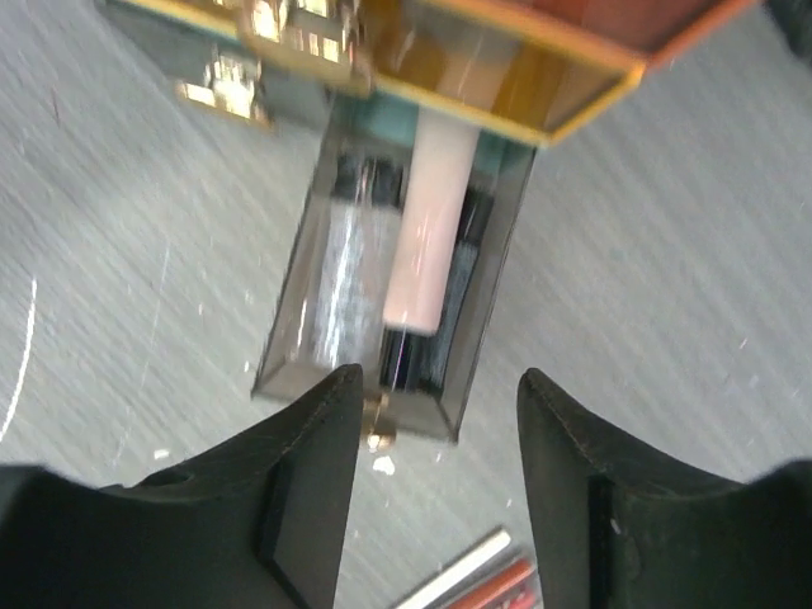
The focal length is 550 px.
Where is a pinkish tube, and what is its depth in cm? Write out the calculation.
Position in the image: (434, 216)
Endpoints: (403, 217), (456, 228)
Span in the image = √((456 - 403)² + (228 - 217)²) = 54 px
Physical span ≈ 2.3 cm
Depth = focal length × physical span / span in the image = 550 × 2.3 / 54 = 23.4 cm
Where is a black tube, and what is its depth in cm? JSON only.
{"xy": [459, 286], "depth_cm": 25.4}
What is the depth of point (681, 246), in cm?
28.7
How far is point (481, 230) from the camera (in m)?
0.259
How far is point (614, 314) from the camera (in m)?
0.285
